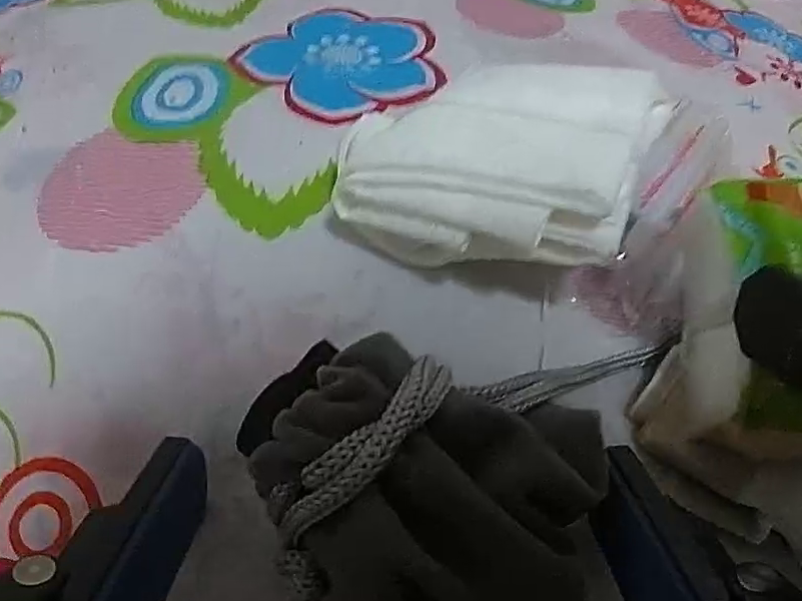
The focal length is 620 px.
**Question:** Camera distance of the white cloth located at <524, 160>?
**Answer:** 133mm.

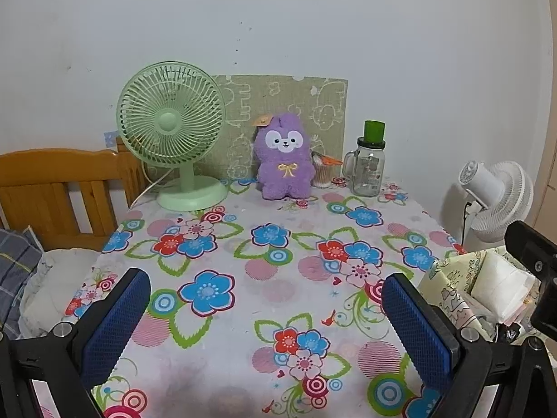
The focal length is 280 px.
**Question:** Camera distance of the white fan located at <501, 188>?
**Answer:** 650mm.

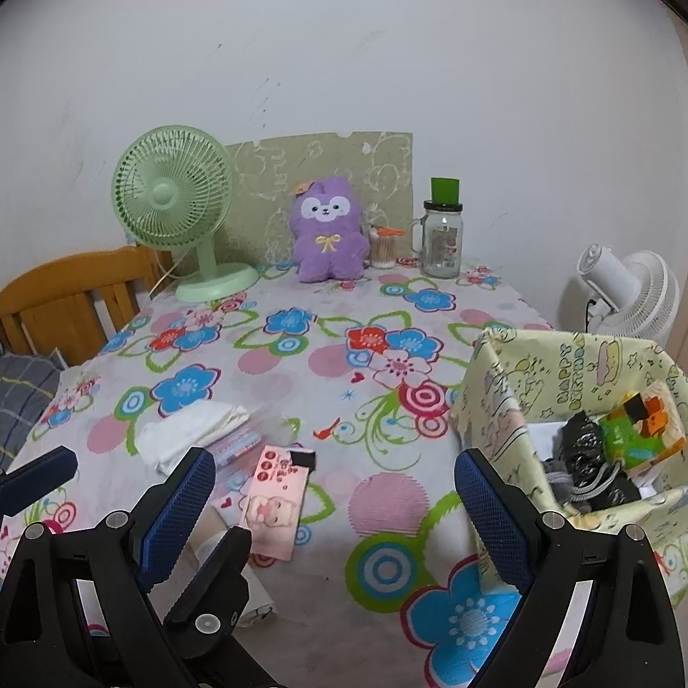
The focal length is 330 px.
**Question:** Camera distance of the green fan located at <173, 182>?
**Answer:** 391mm.

